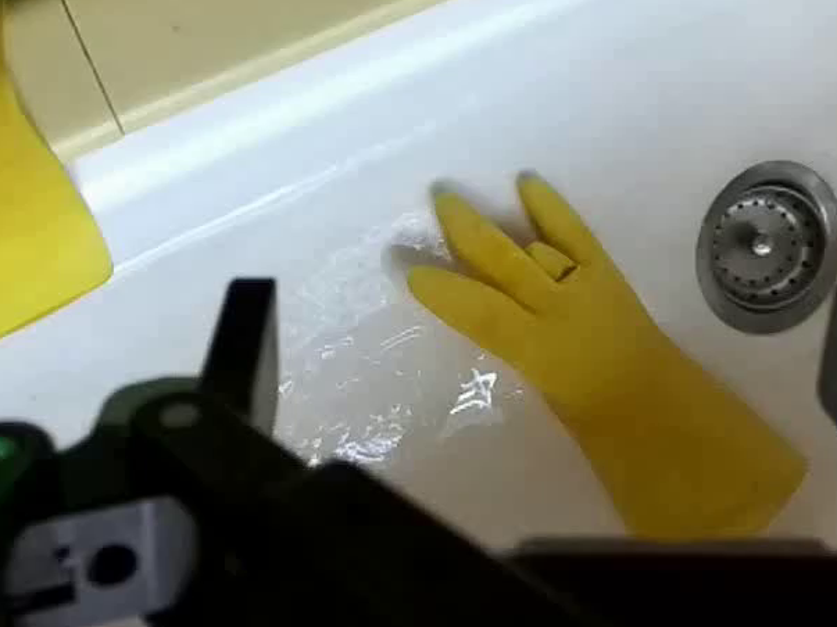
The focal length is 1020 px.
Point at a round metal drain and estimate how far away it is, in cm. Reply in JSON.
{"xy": [769, 233], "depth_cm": 65.7}
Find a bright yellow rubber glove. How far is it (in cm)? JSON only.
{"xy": [696, 465], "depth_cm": 63.1}
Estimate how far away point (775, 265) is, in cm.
66.1
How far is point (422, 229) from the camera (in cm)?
57.1
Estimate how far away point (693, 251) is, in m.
0.63
